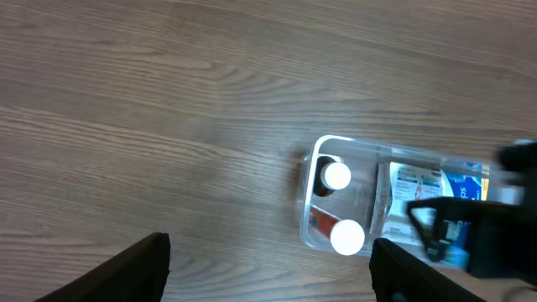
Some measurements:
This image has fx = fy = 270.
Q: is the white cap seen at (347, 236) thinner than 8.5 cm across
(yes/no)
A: yes
